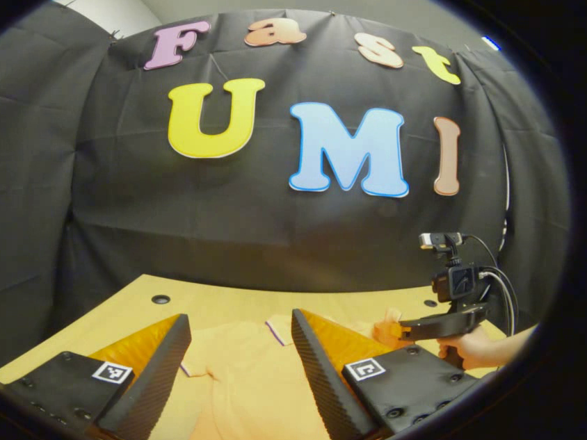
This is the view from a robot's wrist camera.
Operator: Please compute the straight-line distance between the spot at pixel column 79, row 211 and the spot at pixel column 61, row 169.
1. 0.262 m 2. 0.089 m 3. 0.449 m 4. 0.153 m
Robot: 1.
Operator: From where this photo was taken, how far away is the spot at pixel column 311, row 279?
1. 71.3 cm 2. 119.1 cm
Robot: 1.
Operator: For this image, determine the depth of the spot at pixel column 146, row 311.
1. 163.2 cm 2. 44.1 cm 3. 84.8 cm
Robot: 2.
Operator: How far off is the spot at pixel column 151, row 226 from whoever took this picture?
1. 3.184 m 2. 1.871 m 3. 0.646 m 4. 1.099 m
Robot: 3.
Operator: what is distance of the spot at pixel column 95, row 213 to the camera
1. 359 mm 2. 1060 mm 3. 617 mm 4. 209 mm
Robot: 3.
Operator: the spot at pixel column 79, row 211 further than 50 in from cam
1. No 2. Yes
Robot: 1.
